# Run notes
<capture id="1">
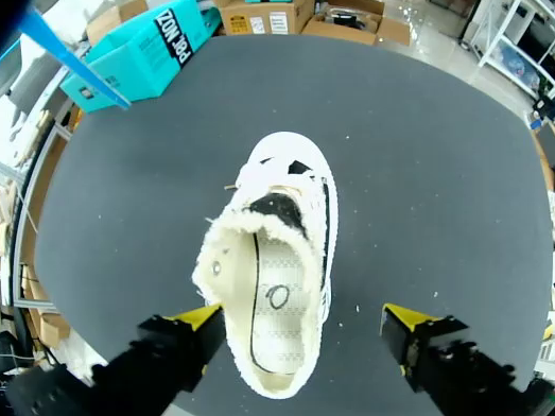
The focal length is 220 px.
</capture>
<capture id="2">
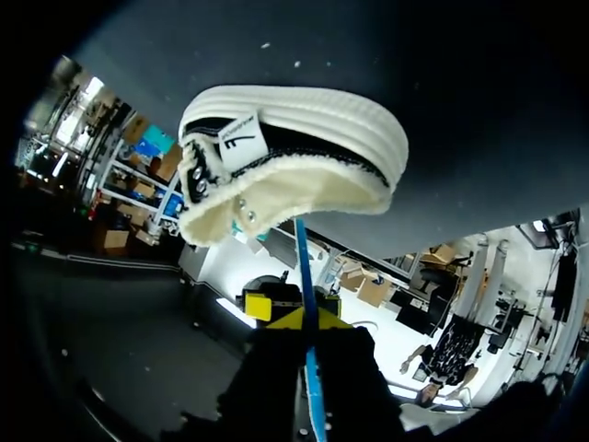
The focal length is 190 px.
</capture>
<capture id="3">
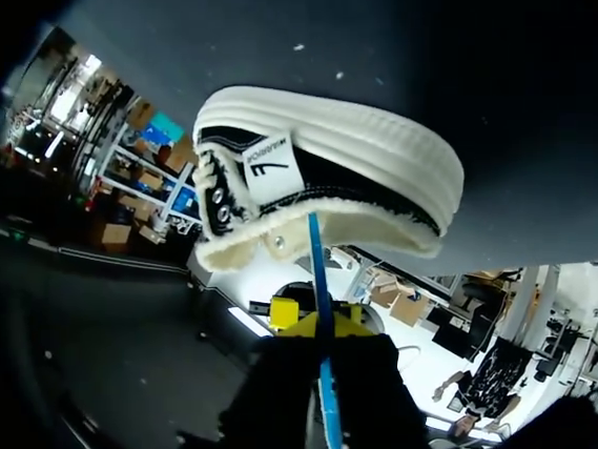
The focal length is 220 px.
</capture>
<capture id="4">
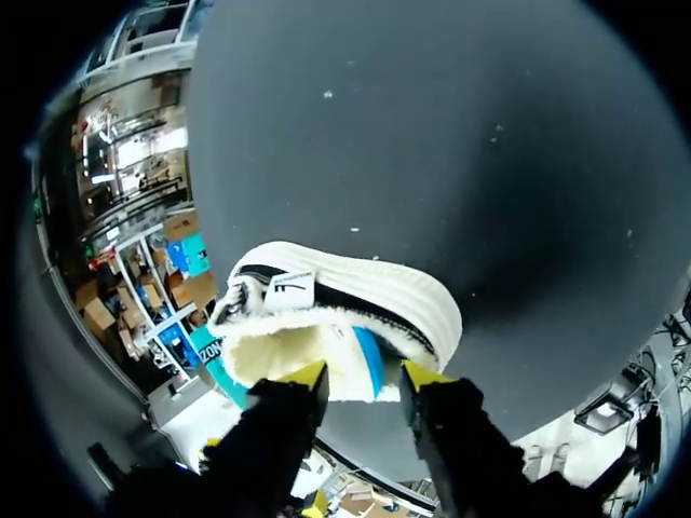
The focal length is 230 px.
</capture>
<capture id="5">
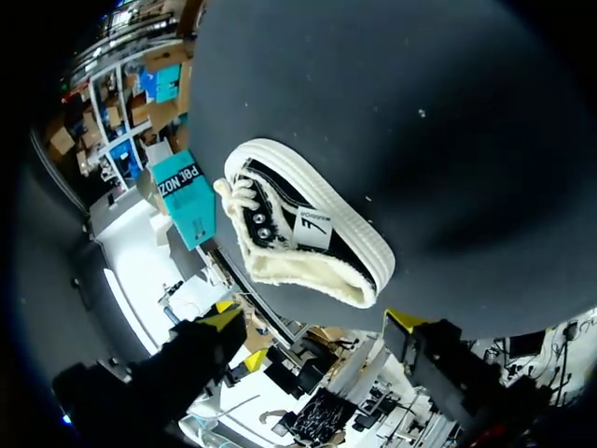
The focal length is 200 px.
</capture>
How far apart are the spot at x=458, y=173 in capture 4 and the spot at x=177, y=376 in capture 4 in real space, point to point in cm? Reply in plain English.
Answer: ~404 centimetres
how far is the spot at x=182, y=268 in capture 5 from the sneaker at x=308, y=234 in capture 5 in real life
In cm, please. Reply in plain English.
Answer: approx 329 centimetres
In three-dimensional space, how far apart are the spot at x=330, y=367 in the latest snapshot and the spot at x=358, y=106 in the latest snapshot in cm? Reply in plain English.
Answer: My estimate is 265 centimetres.
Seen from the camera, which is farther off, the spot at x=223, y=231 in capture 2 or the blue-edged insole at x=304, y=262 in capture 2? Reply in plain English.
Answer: the spot at x=223, y=231 in capture 2
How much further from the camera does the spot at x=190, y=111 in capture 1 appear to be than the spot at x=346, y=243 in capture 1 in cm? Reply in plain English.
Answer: The gap is 10 centimetres.
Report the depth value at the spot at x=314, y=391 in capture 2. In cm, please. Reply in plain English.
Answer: The spot at x=314, y=391 in capture 2 sits about 8 centimetres away.
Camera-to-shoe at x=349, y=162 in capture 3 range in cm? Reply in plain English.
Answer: Its depth is about 10 centimetres.
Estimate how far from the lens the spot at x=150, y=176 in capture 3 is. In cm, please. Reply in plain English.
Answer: The camera is 219 centimetres from the spot at x=150, y=176 in capture 3.
